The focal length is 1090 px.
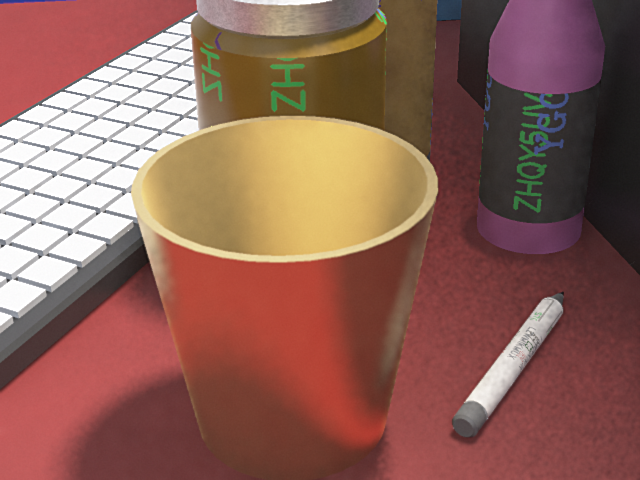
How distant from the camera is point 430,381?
15.30 inches

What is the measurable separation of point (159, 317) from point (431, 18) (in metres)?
0.17

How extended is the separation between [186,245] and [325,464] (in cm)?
9.3

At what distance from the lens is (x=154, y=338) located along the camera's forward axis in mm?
413

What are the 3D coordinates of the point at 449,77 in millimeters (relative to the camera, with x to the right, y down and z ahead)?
(74, -93, 623)

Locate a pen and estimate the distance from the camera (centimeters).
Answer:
(507, 367), 38.0 centimeters

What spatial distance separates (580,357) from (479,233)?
92 mm

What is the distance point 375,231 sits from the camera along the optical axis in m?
0.36

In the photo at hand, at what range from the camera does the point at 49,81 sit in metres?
0.62

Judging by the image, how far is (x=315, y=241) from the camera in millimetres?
378

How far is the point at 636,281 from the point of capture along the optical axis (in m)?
0.44

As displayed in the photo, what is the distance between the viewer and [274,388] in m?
0.32

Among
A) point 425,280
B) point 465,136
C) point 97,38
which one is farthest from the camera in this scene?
point 97,38

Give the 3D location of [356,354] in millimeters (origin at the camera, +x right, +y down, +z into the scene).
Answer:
(11, 33, 318)

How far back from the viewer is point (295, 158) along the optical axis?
14.47 inches

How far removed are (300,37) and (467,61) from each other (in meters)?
0.24

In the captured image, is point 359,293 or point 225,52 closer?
point 359,293

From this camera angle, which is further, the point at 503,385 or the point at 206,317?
the point at 503,385
